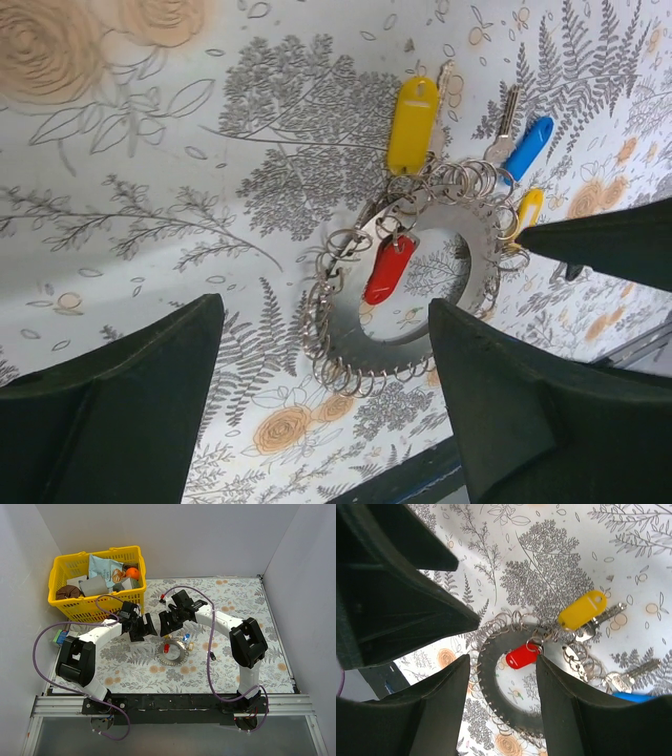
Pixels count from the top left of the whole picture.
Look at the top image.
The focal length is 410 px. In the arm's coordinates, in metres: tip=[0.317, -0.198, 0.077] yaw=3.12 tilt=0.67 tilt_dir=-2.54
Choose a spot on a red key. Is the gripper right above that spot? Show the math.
Red key: pixel (389, 269)
Spot straight below the gripper: (258, 243)
Gap right in the image ≈ 0.074 m
Gap up in the image ≈ -0.032 m
Image right, in the arm's axes = (cos(yaw), sin(yaw)) = (cos(3.12), sin(3.12)) = (-1.000, 0.022)
Image up, in the arm's axes = (-sin(yaw), cos(yaw)) = (-0.022, -1.000)
Move = gap right · image right + gap up · image up = 0.074 · (-1.000, 0.022) + (-0.032) · (-0.022, -1.000) = (-0.073, 0.034) m
New position = tip + move = (0.317, -0.198) + (-0.073, 0.034) = (0.244, -0.164) m
Length of the move = √((-0.073)² + 0.034²) = 0.081 m
Lined up (within 0.02 m)? 0.081 ≥ 0.02, so no
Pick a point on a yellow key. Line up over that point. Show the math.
Yellow key: pixel (412, 109)
Spot straight below the gripper: (258, 243)
Gap right in the image ≈ 0.081 m
Gap up in the image ≈ 0.054 m
Image right, in the arm's axes = (cos(yaw), sin(yaw)) = (cos(3.12), sin(3.12)) = (-1.000, 0.022)
Image up, in the arm's axes = (-sin(yaw), cos(yaw)) = (-0.022, -1.000)
Move = gap right · image right + gap up · image up = 0.081 · (-1.000, 0.022) + 0.054 · (-0.022, -1.000) = (-0.082, -0.052) m
New position = tip + move = (0.317, -0.198) + (-0.082, -0.052) = (0.235, -0.250) m
Length of the move = √((-0.082)² + (-0.052)²) = 0.097 m
Lined up already (within 0.02 m)? 0.097 ≥ 0.02, so no
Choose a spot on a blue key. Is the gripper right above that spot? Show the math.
Blue key: pixel (526, 147)
Spot straight below the gripper: (258, 243)
Gap right in the image ≈ 0.177 m
Gap up in the image ≈ 0.024 m
Image right, in the arm's axes = (cos(yaw), sin(yaw)) = (cos(3.12), sin(3.12)) = (-1.000, 0.022)
Image up, in the arm's axes = (-sin(yaw), cos(yaw)) = (-0.022, -1.000)
Move = gap right · image right + gap up · image up = 0.177 · (-1.000, 0.022) + 0.024 · (-0.022, -1.000) = (-0.178, -0.020) m
New position = tip + move = (0.317, -0.198) + (-0.178, -0.020) = (0.139, -0.218) m
Length of the move = √((-0.178)² + (-0.020)²) = 0.179 m
Lined up (within 0.02 m)? 0.179 ≥ 0.02, so no
